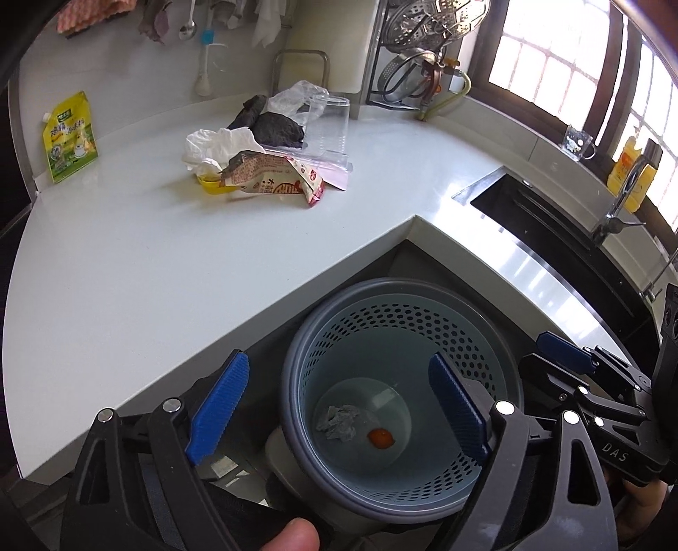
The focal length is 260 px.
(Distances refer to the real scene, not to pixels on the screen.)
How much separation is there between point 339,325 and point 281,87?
64.4 centimetres

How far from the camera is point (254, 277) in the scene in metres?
0.188

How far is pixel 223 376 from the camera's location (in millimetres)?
89

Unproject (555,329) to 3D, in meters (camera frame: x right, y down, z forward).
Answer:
(0.236, 0.049, 0.209)

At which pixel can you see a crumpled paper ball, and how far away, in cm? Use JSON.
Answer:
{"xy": [341, 428], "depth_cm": 38.8}

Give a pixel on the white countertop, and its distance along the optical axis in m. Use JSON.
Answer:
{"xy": [127, 263], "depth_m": 0.174}

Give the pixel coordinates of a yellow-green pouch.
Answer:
(70, 138)

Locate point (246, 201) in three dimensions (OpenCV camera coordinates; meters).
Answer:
(-0.097, -0.086, 0.250)

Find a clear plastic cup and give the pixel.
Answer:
[329, 123]

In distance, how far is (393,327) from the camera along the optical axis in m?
0.360

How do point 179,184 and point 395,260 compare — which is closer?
point 179,184

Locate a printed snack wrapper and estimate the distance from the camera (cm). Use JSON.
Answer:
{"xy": [276, 178], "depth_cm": 25.1}

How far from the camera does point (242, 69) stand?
0.465 m

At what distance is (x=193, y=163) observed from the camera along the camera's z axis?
24.3 centimetres

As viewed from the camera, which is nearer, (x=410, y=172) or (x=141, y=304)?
(x=141, y=304)

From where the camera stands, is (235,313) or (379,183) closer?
(235,313)

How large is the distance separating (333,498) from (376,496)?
0.069 m

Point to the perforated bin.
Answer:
(305, 369)

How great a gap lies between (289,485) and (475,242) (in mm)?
468

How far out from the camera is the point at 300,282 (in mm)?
192

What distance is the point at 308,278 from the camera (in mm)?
196

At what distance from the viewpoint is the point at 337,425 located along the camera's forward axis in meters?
0.389

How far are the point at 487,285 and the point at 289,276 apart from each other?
0.212 metres
